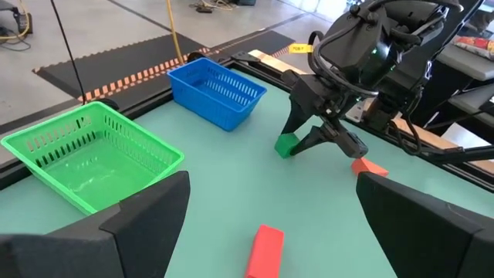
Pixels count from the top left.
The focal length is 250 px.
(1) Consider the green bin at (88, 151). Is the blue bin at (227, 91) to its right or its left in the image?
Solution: right
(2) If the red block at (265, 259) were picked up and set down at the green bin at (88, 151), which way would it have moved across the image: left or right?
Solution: left
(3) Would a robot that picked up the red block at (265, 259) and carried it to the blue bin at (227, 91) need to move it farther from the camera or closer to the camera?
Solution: farther
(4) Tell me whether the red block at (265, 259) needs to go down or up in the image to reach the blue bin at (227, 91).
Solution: up
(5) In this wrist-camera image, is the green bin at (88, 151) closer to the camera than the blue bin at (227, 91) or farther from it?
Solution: closer
